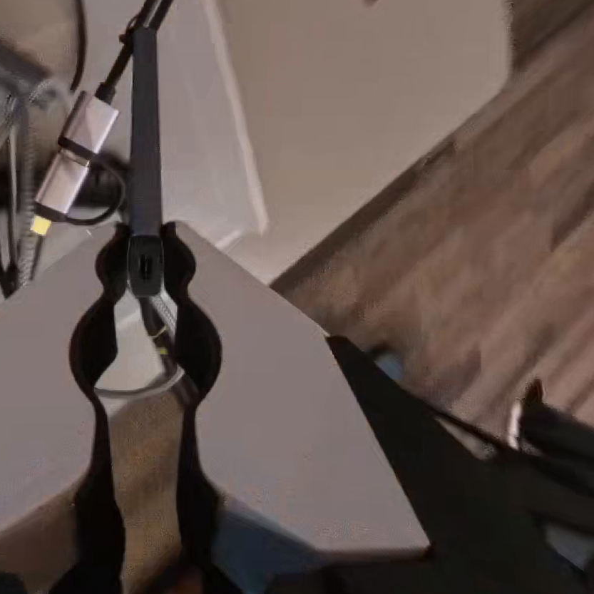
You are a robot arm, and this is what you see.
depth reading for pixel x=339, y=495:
7 cm
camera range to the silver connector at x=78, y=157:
17 cm
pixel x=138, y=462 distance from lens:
137 cm
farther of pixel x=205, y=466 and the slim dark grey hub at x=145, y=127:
The slim dark grey hub at x=145, y=127
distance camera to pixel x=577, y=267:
282 cm
